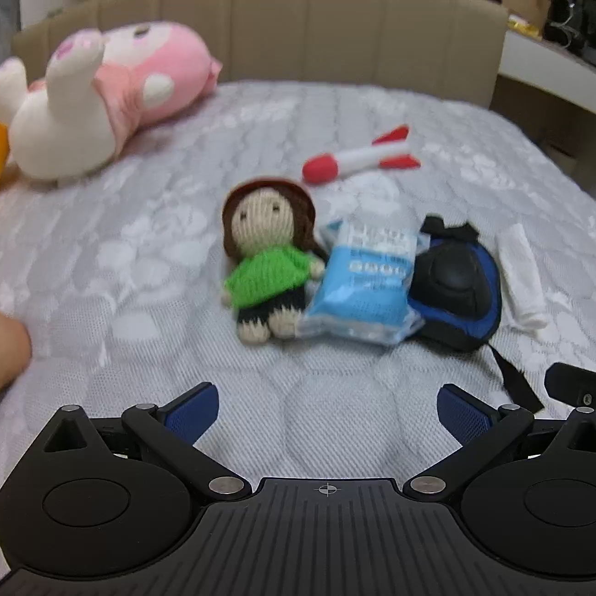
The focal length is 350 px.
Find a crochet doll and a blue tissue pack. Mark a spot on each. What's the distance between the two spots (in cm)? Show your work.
Crochet doll: pixel (268, 257), depth ≈ 24.2 cm
Blue tissue pack: pixel (363, 284), depth ≈ 22.6 cm
Gap in the image plane ≈ 6.9 cm
Depth gap = 24.2 − 22.6 = 1.6 cm
Total distance = √(gap in the image plane² + depth gap²) = √(6.9² + 1.6²) = 7.1 cm
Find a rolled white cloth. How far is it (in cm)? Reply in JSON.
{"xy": [521, 280], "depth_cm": 27.1}
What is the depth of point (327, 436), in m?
0.200
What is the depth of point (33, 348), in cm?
20.9
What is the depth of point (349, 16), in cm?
61.0
